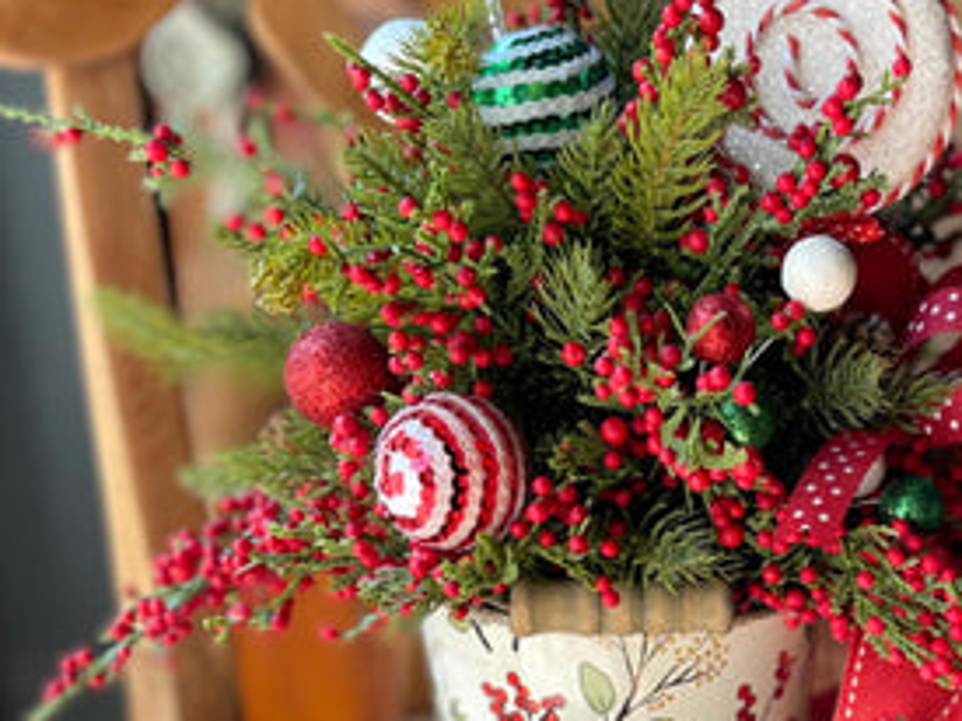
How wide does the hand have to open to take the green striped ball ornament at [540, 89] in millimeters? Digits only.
43
